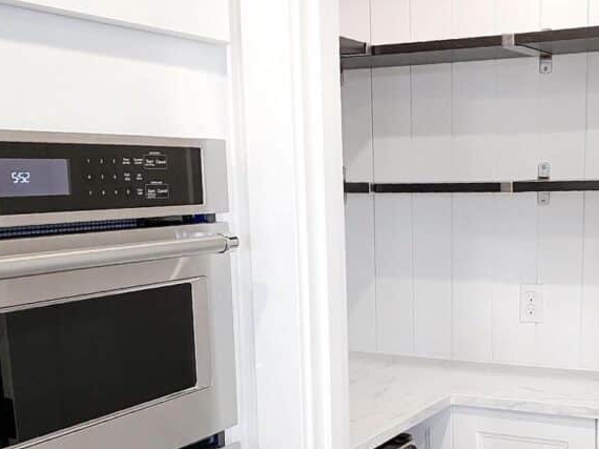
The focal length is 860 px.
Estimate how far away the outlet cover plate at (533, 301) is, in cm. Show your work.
Edge pixels: (531, 284), (531, 323)
Actual span ~ 12.0 cm
Span in the image = 323 - 284 = 39 px
Depth = focal length * actual span / span in the image = 860 * 12.0 / 39 = 264.6 cm
